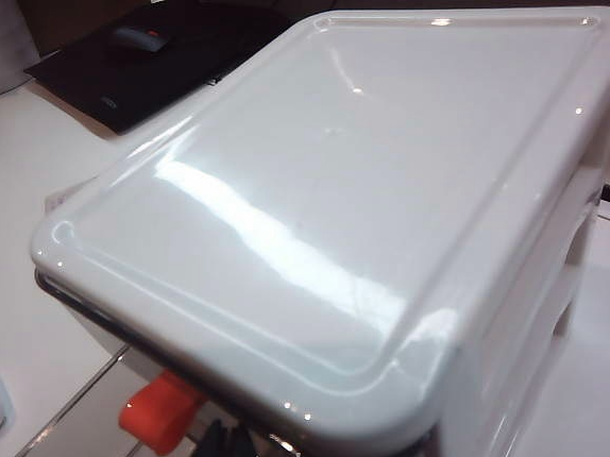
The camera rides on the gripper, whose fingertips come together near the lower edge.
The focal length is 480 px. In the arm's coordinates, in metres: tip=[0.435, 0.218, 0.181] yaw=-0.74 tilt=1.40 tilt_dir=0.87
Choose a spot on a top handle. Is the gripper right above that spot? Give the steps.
Top handle: at (158, 408)
Spot straight below the gripper: (230, 441)
Gap right in the picture ≈ -0.023 m
Gap up in the picture ≈ 0.017 m
Picture right, in the arm's axes = (cos(yaw), sin(yaw)) = (cos(-0.74), sin(-0.74)) = (0.738, -0.674)
Picture up, in the arm's axes = (-sin(yaw), cos(yaw)) = (0.674, 0.738)
Move = gap right · picture right + gap up · picture up = -0.023 · (0.738, -0.674) + 0.017 · (0.674, 0.738) = (-0.006, 0.028) m
New position = tip + move = (0.435, 0.218) + (-0.006, 0.028) = (0.429, 0.246) m
Distance to move = √((-0.006)² + 0.028²) = 0.029 m
Lined up (within 0.02 m)? 0.029 ≥ 0.02, so no
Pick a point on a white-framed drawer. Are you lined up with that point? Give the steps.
White-framed drawer: at (355, 213)
Spot straight below the gripper: (230, 441)
Gap right in the picture ≈ 0.032 m
Gap up in the picture ≈ 0.050 m
Picture right, in the arm's axes = (cos(yaw), sin(yaw)) = (cos(-0.74), sin(-0.74)) = (0.738, -0.674)
Picture up, in the arm's axes = (-sin(yaw), cos(yaw)) = (0.674, 0.738)
Move = gap right · picture right + gap up · picture up = 0.032 · (0.738, -0.674) + 0.050 · (0.674, 0.738) = (0.057, 0.015) m
New position = tip + move = (0.435, 0.218) + (0.057, 0.015) = (0.492, 0.233) m
Distance to move = √(0.057² + 0.015²) = 0.059 m
Lined up (within 0.02 m)? 0.059 ≥ 0.02, so no
